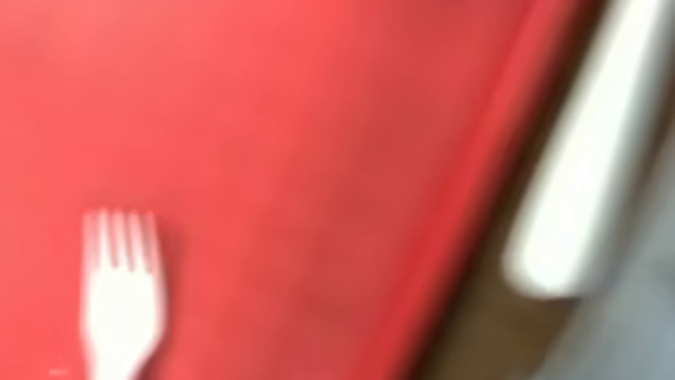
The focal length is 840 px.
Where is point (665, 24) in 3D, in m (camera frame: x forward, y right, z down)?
(0.239, 0.087, -0.045)

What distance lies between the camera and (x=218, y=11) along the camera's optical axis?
26.1 cm

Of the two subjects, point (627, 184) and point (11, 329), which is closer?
point (627, 184)

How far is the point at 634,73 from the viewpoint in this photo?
9.45 inches

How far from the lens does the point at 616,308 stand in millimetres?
256

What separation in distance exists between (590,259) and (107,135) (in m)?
0.153

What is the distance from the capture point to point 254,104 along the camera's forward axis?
0.263m

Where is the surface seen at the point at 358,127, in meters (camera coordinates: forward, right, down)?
(0.259, 0.005, -0.019)

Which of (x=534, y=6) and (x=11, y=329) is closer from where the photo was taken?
(x=534, y=6)

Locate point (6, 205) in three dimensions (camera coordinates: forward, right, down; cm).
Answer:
(28.3, -11.7, 0.6)

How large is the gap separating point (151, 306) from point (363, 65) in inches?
4.17

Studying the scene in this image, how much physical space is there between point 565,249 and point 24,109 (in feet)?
0.584

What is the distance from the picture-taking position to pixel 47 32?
0.271 m

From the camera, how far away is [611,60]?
0.240 meters

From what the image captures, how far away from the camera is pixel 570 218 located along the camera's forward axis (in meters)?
0.249

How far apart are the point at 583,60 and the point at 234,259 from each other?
120 mm

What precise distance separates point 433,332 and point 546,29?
96mm

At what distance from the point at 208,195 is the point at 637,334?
0.132m

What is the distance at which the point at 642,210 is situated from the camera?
9.90 inches

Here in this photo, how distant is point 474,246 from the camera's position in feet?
0.852
